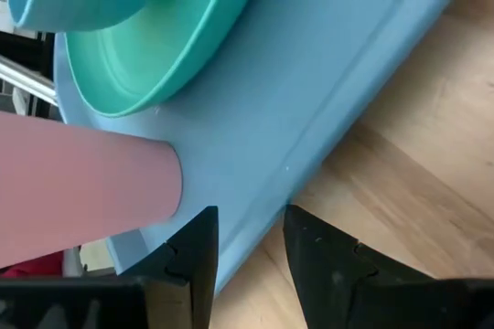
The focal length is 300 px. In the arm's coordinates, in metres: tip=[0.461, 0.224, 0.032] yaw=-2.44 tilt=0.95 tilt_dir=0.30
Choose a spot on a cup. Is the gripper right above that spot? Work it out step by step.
Cup: at (39, 15)
Going straight down, the gripper lands at: (263, 214)
Offset right in the image ≈ -0.092 m
Offset up in the image ≈ 0.092 m
Image right, in the arm's axes = (cos(yaw), sin(yaw)) = (cos(-2.44), sin(-2.44)) = (-0.764, -0.645)
Image up, in the arm's axes = (-sin(yaw), cos(yaw)) = (0.645, -0.764)
Move = offset right × image right + offset up × image up = -0.092 × (-0.764, -0.645) + 0.092 × (0.645, -0.764) = (0.130, -0.011) m
Goal = tip + move = (0.461, 0.224) + (0.130, -0.011) = (0.591, 0.213) m
Length of the move = √(0.130² + (-0.011)²) = 0.130 m
Lined up (within 0.02 m)? 0.130 ≥ 0.02, so no
